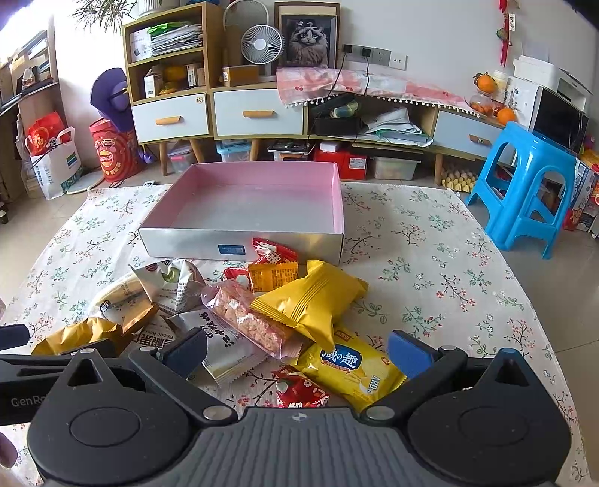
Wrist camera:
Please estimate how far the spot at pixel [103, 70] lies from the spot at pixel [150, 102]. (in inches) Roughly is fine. Around 23 inches.
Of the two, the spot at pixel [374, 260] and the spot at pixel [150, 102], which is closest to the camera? Going with the spot at pixel [374, 260].
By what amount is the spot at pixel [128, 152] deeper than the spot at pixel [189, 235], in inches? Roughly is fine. Looks like 34 inches.
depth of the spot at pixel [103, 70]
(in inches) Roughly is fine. The camera is 38 inches from the spot at pixel [103, 70].
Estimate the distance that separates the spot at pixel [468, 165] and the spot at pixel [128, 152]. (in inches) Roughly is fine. roughly 71 inches
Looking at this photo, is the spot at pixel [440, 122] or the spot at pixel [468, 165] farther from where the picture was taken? The spot at pixel [468, 165] is deeper.
